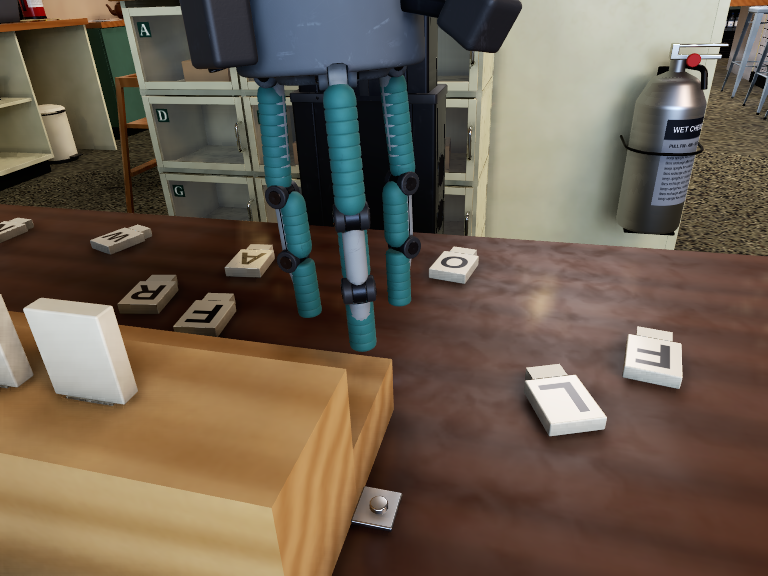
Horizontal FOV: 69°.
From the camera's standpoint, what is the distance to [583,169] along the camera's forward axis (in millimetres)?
1796

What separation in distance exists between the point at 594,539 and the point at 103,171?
4158 mm

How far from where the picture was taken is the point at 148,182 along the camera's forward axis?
353.6 centimetres

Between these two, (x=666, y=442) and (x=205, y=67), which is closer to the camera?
(x=205, y=67)

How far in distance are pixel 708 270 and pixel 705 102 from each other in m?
1.22

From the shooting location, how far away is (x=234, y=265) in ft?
1.79

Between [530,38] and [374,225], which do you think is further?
[530,38]

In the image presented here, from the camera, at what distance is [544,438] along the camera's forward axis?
13.33 inches

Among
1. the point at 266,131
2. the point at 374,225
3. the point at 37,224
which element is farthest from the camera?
the point at 374,225

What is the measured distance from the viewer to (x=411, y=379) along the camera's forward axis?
15.52 inches

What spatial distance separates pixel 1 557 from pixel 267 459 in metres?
0.15

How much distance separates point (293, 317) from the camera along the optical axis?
0.47 m

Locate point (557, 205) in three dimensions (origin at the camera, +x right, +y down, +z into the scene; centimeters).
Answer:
(58.0, -27.6, 187.1)

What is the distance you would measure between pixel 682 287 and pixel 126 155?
2.64 m

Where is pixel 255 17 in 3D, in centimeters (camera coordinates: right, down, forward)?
(-5.8, -12.3, 25.4)

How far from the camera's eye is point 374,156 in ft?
3.24

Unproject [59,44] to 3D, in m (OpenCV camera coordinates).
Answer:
(-2.331, -1.749, 4.024)

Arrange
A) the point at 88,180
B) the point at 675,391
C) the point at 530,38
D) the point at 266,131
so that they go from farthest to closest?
the point at 88,180 > the point at 530,38 > the point at 675,391 > the point at 266,131

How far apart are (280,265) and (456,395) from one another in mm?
145

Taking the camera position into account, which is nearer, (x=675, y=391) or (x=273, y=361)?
(x=273, y=361)

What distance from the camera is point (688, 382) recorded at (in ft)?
1.25

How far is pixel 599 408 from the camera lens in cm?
34.6

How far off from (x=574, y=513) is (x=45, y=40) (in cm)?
491.0
